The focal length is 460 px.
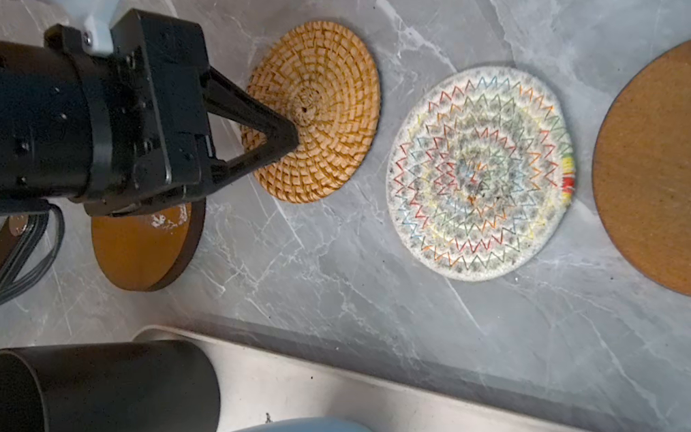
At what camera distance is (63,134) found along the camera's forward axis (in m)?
0.212

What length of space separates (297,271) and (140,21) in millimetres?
145

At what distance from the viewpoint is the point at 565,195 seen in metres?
0.207

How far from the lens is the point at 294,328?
29.6cm

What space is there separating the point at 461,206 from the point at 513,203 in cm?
2.8

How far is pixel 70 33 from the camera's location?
0.230m

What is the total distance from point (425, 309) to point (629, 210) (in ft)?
0.377

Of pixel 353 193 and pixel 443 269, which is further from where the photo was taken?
pixel 353 193

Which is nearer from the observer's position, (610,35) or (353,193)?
(610,35)

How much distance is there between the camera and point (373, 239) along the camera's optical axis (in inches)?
10.77

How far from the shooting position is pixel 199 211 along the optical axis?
0.354 metres

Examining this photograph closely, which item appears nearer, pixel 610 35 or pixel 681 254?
pixel 681 254

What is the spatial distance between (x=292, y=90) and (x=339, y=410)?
0.190m

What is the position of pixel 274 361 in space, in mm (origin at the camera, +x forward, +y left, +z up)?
(296, 42, -86)

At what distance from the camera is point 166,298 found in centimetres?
36.8

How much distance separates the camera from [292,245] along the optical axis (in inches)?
12.10

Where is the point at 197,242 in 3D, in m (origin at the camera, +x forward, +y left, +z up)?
(0.356, 0.099, -0.020)
